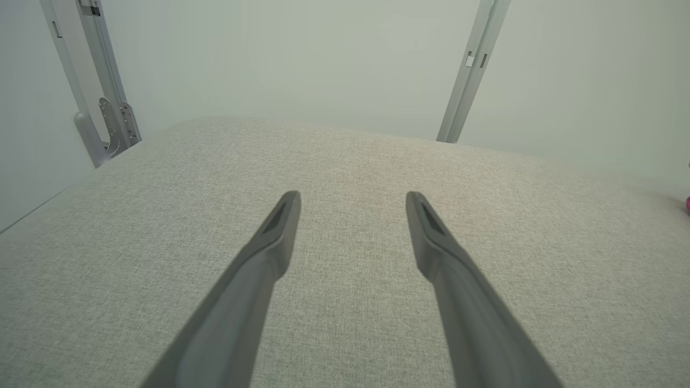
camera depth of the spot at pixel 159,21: 61 cm.
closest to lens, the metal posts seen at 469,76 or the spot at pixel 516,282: The spot at pixel 516,282.
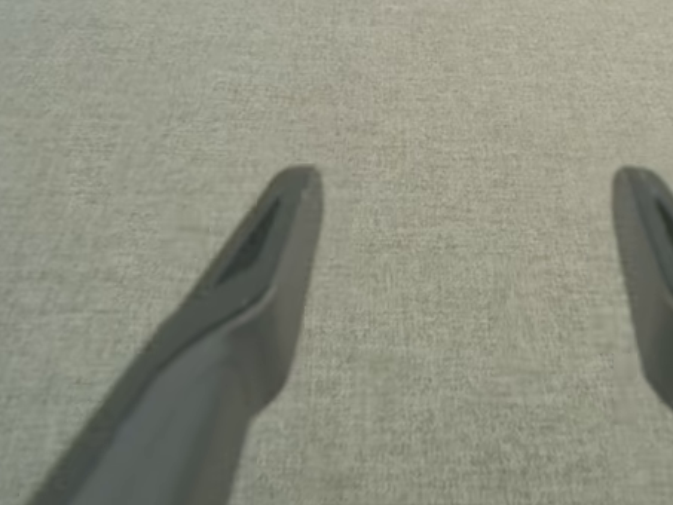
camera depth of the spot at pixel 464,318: 20 cm.
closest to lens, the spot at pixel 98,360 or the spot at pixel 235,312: The spot at pixel 235,312.
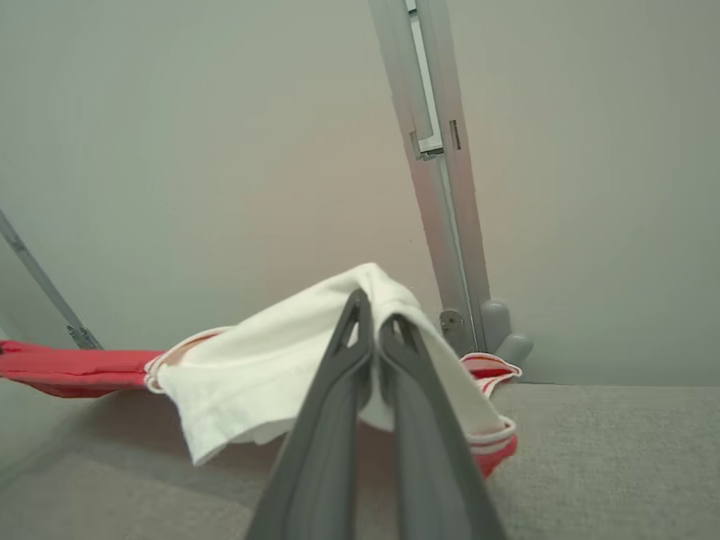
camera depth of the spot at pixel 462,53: 34 cm.
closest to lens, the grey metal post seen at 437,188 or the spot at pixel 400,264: The grey metal post seen at 437,188.
